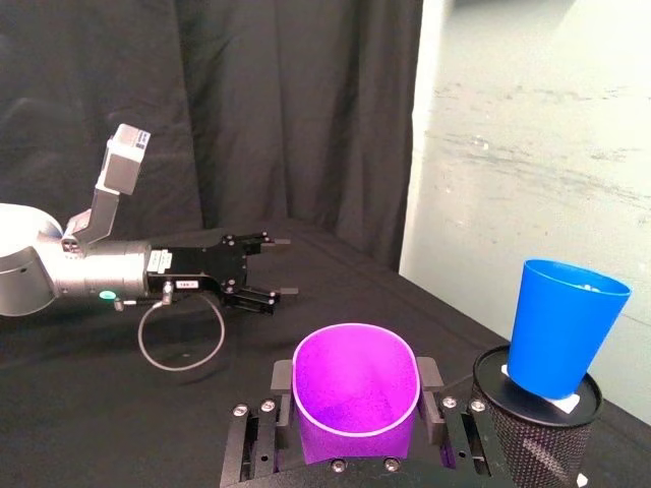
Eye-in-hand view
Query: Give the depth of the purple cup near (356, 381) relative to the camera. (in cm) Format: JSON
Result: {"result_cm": 17.3}
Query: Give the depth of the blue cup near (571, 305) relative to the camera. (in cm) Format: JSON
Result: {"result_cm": 24.0}
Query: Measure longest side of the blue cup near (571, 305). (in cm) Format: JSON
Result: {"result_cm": 9.2}
